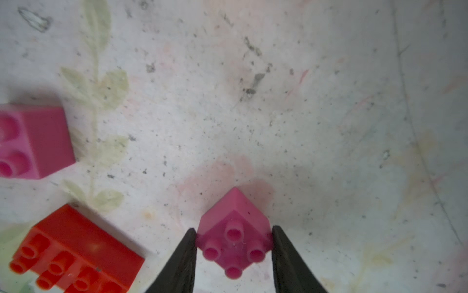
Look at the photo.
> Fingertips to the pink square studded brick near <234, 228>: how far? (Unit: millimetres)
21
